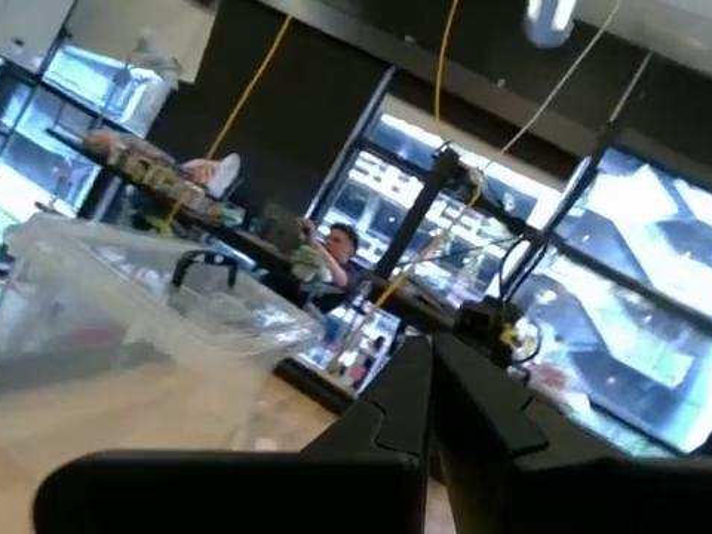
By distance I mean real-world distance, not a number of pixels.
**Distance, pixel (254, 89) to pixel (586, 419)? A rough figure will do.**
3.5 m

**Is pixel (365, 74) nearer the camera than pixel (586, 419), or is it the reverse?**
pixel (586, 419)

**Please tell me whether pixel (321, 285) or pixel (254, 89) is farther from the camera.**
pixel (254, 89)

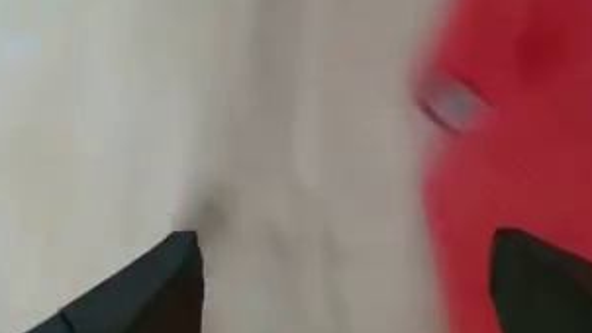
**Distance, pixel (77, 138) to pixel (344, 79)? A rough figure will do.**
0.1 m

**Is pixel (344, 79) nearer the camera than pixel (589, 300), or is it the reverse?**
pixel (589, 300)

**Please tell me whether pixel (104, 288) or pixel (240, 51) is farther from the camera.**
pixel (240, 51)

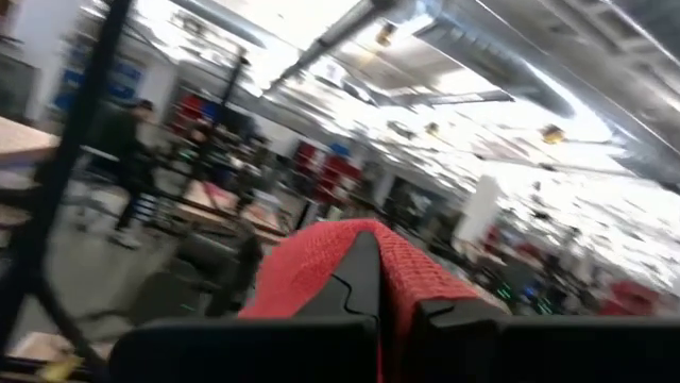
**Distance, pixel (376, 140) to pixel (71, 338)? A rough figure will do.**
4.6 m

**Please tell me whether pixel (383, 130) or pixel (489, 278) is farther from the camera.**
pixel (383, 130)

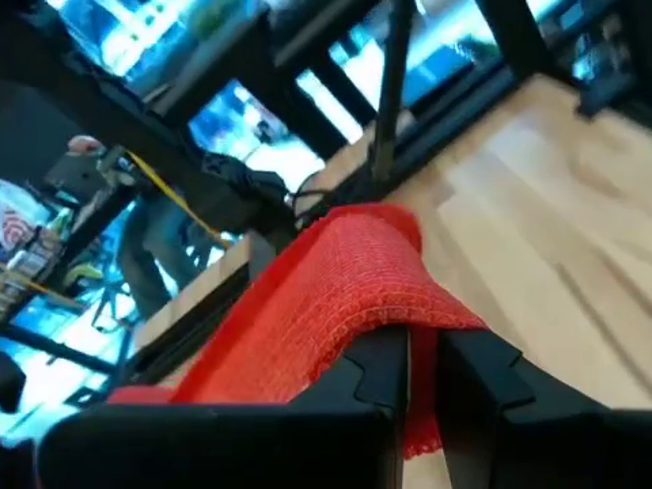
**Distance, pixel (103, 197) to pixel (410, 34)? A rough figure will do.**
1.8 m

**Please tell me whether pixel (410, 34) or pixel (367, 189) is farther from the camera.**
pixel (367, 189)

